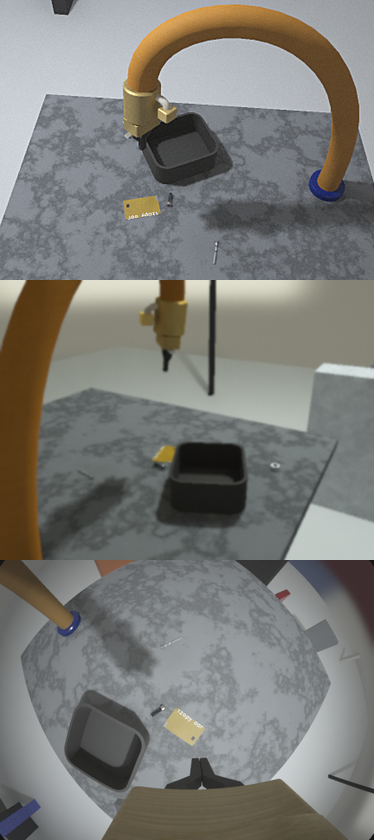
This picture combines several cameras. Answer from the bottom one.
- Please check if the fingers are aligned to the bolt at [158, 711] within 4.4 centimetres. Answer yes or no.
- no
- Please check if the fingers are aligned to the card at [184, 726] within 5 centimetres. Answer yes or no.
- yes
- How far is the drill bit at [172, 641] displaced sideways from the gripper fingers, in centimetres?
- 4.6 centimetres to the left, more or less.
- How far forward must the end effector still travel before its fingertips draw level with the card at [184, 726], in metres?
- 0.224 metres or so.
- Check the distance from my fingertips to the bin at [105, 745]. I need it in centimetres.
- Around 29.4 centimetres, I'd say.
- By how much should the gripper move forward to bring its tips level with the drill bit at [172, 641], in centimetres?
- 23.7 centimetres.
